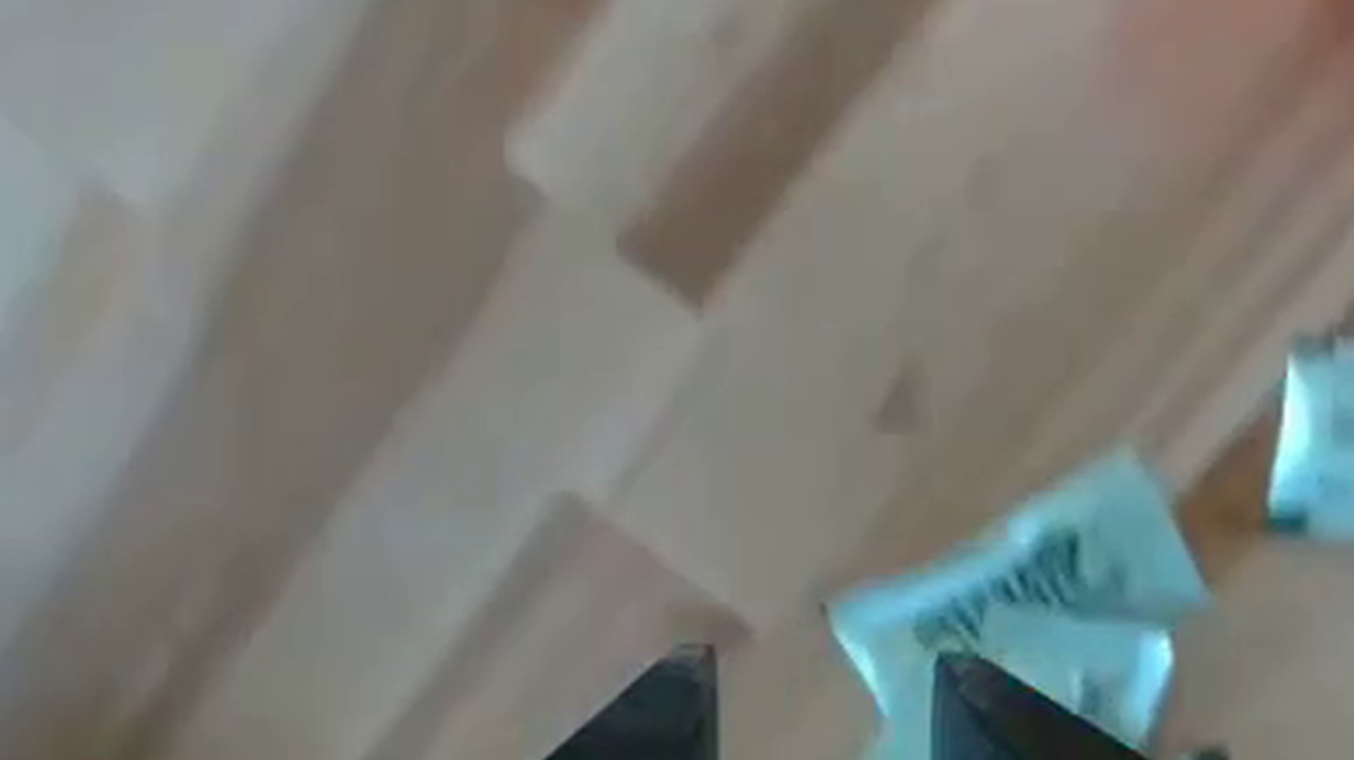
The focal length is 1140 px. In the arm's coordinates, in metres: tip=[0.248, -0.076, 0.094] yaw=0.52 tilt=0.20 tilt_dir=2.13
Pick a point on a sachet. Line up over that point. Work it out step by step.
Sachet: pixel (1009, 618)
Going straight down, the gripper lands at: (797, 538)
Offset right in the image ≈ 0.038 m
Offset up in the image ≈ -0.014 m
Image right, in the arm's axes = (cos(yaw), sin(yaw)) = (cos(0.52), sin(0.52)) = (0.868, 0.497)
Image up, in the arm's axes = (-sin(yaw), cos(yaw)) = (-0.497, 0.868)
Move = offset right × image right + offset up × image up = 0.038 × (0.868, 0.497) + (-0.014) × (-0.497, 0.868) = (0.040, 0.007) m
Target = tip + move = (0.248, -0.076) + (0.040, 0.007) = (0.288, -0.069) m
Length of the move = √(0.040² + 0.007²) = 0.041 m
Lined up to begin with (within 0.02 m)? 0.041 ≥ 0.02, so no
